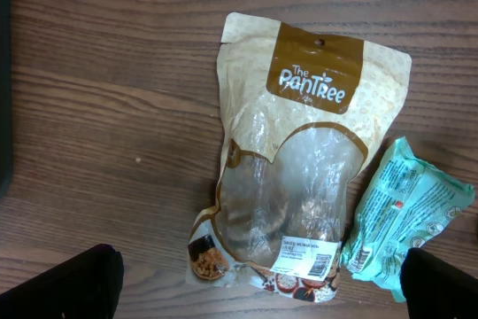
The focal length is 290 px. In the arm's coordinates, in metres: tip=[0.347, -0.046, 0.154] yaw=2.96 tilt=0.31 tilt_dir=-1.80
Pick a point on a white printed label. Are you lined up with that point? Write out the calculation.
White printed label: at (306, 255)
Spot straight below the gripper: (254, 181)
Gap right in the image ≈ 0.043 m
Gap up in the image ≈ -0.060 m
Image right, in the arm's axes = (cos(yaw), sin(yaw)) = (cos(2.96), sin(2.96)) = (-0.984, 0.181)
Image up, in the arm's axes = (-sin(yaw), cos(yaw)) = (-0.181, -0.984)
Move = gap right · image right + gap up · image up = 0.043 · (-0.984, 0.181) + (-0.060) · (-0.181, -0.984) = (-0.031, 0.067) m
Goal = tip + move = (0.347, -0.046) + (-0.031, 0.067) = (0.316, 0.021) m
Distance to move = √((-0.031)² + 0.067²) = 0.074 m
Lined up (within 0.02 m)? 0.074 ≥ 0.02, so no
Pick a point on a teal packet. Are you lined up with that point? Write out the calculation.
Teal packet: at (414, 198)
Spot straight below the gripper: (254, 181)
Gap right in the image ≈ 0.127 m
Gap up in the image ≈ -0.015 m
Image right, in the arm's axes = (cos(yaw), sin(yaw)) = (cos(2.96), sin(2.96)) = (-0.984, 0.181)
Image up, in the arm's axes = (-sin(yaw), cos(yaw)) = (-0.181, -0.984)
Move = gap right · image right + gap up · image up = 0.127 · (-0.984, 0.181) + (-0.015) · (-0.181, -0.984) = (-0.122, 0.038) m
Goal = tip + move = (0.347, -0.046) + (-0.122, 0.038) = (0.225, -0.008) m
Distance to move = √((-0.122)² + 0.038²) = 0.128 m
Lined up (within 0.02 m)? 0.128 ≥ 0.02, so no
